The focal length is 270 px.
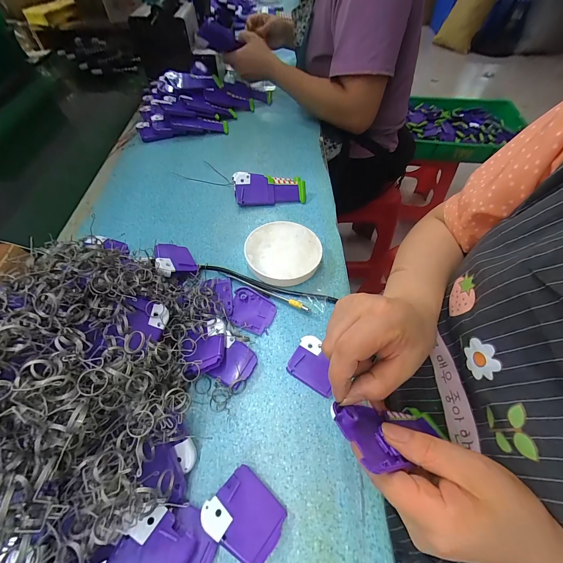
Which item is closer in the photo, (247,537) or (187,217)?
(247,537)

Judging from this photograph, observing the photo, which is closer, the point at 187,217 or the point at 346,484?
the point at 346,484

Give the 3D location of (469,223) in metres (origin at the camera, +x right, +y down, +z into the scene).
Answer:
(0.204, -0.063, 0.295)

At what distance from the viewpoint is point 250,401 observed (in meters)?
0.295

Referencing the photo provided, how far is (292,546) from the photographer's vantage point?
0.755 feet

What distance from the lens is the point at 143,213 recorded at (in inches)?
17.95

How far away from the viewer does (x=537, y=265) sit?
0.641 ft

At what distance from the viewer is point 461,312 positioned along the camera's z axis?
260 millimetres

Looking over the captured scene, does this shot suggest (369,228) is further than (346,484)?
Yes

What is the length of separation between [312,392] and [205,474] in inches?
5.09

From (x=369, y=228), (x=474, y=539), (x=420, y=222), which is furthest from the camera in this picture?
(x=369, y=228)

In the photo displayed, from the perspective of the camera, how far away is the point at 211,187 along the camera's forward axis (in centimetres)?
49.9

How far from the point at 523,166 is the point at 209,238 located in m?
0.379

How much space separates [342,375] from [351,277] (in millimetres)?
915

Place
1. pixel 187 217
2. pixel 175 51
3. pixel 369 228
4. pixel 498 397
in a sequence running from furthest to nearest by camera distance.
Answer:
pixel 369 228 → pixel 175 51 → pixel 187 217 → pixel 498 397

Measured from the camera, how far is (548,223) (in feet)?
0.687

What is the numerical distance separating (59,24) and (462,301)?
53.93 inches

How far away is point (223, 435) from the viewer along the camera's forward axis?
277mm

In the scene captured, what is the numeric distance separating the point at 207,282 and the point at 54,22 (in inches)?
45.41

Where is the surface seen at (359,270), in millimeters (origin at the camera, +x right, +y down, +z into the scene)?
(305, -43, 1071)

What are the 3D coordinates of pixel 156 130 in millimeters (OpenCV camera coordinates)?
(-262, -317, 571)

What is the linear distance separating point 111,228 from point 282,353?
335mm

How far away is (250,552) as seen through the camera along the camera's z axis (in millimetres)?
214
